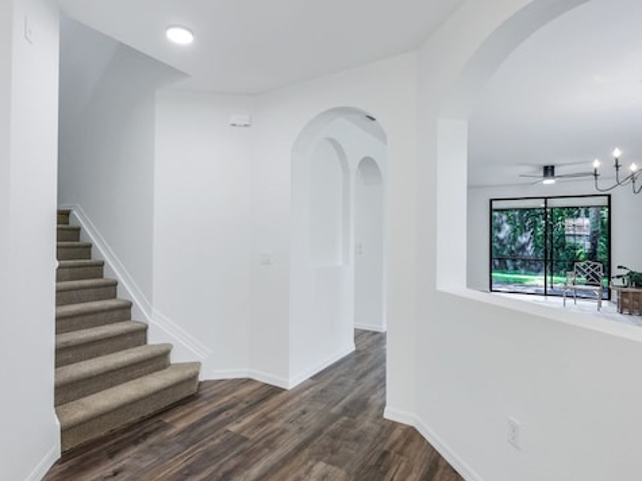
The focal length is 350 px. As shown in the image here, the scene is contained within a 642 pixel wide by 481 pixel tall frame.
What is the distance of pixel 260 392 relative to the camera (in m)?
3.09

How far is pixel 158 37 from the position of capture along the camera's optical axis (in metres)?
2.32

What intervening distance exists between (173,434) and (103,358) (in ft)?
2.82

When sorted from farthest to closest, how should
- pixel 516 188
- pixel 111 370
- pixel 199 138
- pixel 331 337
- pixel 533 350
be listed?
pixel 516 188, pixel 331 337, pixel 199 138, pixel 111 370, pixel 533 350

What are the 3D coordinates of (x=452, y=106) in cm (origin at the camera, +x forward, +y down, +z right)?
(226, -86, 83)

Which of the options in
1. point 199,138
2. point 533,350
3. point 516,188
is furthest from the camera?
point 516,188

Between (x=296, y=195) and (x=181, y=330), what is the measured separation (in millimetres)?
1624

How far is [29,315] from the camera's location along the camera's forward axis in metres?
1.81

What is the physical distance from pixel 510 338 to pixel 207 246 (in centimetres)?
257

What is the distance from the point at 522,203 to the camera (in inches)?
348

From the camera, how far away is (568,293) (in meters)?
8.47

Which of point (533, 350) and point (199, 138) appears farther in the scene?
point (199, 138)

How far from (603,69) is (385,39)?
201 centimetres

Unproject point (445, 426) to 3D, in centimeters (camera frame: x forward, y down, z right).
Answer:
(224, 115, 77)

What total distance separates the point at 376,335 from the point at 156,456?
10.9 ft

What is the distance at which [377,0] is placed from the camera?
199 centimetres

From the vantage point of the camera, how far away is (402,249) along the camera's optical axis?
8.64 ft

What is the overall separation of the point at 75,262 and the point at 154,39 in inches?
91.4

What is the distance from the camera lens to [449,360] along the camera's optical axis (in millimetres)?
2204

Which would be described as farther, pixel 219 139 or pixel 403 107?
pixel 219 139

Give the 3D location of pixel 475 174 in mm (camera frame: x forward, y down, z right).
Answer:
(8070, -1491, 3473)

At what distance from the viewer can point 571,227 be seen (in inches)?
330
